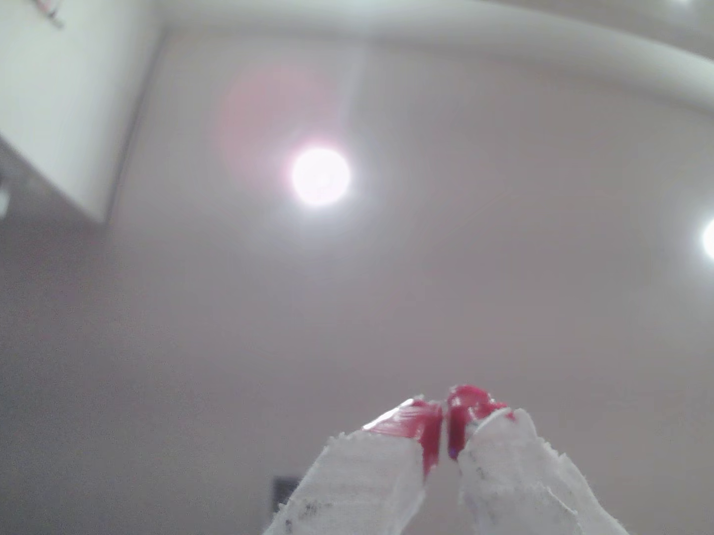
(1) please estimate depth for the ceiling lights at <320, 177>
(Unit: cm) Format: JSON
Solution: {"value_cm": 119.2}
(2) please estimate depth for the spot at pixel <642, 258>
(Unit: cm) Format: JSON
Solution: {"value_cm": 116.8}
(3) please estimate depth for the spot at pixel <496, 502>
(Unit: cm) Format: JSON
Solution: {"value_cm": 7.9}
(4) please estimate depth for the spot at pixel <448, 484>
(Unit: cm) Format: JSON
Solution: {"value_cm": 106.7}
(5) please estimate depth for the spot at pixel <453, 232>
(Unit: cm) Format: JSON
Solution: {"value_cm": 117.3}
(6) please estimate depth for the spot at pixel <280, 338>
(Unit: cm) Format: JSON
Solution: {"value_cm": 112.9}
